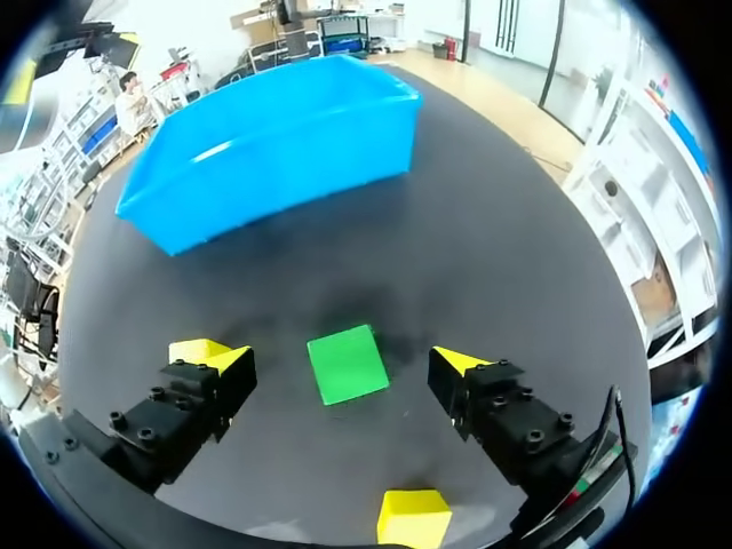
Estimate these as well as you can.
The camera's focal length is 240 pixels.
Q: What's the distance between the point at x=380, y=227 and the point at x=404, y=193?
a. 2 cm
b. 1 cm
c. 4 cm
A: c.
Q: Measure the point at x=340, y=279 to the point at x=232, y=112, straight line.
a. 24 cm
b. 13 cm
A: a.
Q: which of the point at x=232, y=112 and the point at x=209, y=93 does the camera see from farther away
a. the point at x=209, y=93
b. the point at x=232, y=112
A: b.
Q: For this image, is the camera closer to the point at x=380, y=227 or not, when compared with the point at x=462, y=302?
a. Yes
b. No
A: b.
Q: Which is farther out, the point at x=404, y=193 or the point at x=340, y=279?
a. the point at x=404, y=193
b. the point at x=340, y=279
A: a.
Q: The point at x=191, y=280 — depth?
a. 109 cm
b. 57 cm
c. 30 cm
d. 15 cm
A: d.
Q: Let me check the distance from the point at x=462, y=302 to the point at x=191, y=280.
a. 64 cm
b. 19 cm
c. 34 cm
d. 118 cm
A: b.
